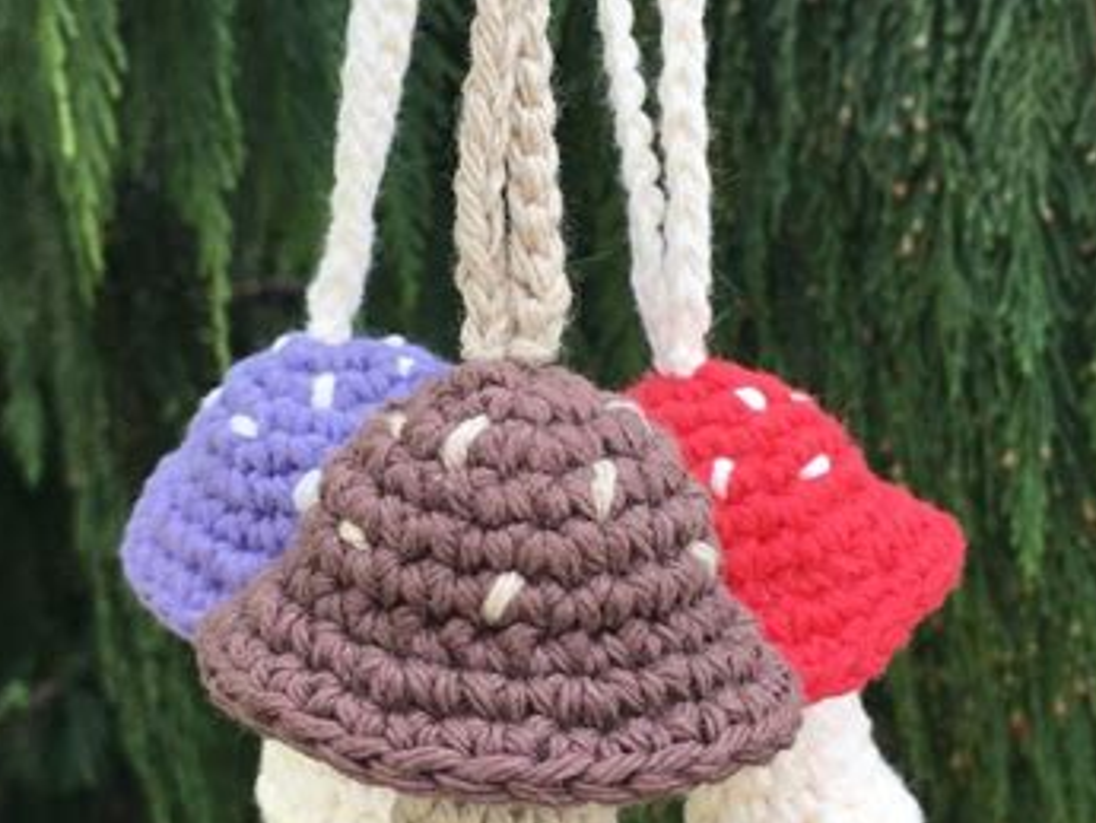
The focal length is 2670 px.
greater camera distance (the red mushroom cap at 808,522, the crocheted mushroom ornament at 503,710): red mushroom cap
the spot at 192,160 farther than the spot at 852,776 by (m): 0.074
the spot at 649,173 to the spot at 490,646 depth separation (m): 0.043
